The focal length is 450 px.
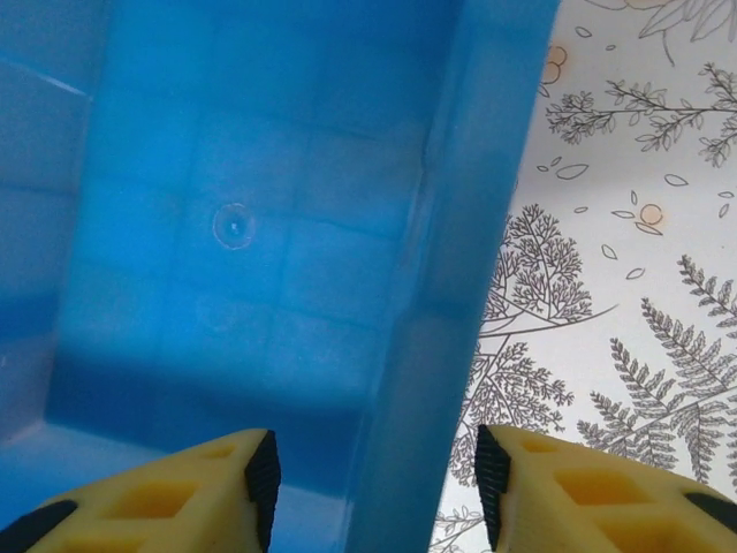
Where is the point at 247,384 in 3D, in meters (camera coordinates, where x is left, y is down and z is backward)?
(0.048, 0.041, -0.172)

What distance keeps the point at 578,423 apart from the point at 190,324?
5.95 inches

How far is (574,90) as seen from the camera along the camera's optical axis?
0.158 metres

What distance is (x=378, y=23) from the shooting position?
0.160 meters

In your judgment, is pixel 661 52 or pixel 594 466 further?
pixel 661 52

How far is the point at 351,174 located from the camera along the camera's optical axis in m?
0.164

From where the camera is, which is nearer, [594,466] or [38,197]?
[594,466]

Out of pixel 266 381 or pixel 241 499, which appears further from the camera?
pixel 266 381

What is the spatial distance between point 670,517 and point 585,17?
0.161 m

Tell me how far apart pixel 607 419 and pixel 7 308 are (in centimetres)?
21.8

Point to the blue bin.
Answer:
(461, 173)

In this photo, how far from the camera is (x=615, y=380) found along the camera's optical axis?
0.538ft

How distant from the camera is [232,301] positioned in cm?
17.0

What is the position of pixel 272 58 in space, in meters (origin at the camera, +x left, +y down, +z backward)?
(0.036, -0.079, -0.162)

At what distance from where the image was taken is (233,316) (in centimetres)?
17.0

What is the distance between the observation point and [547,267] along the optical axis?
16.3 centimetres

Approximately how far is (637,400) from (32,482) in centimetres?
22.3

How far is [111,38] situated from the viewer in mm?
164
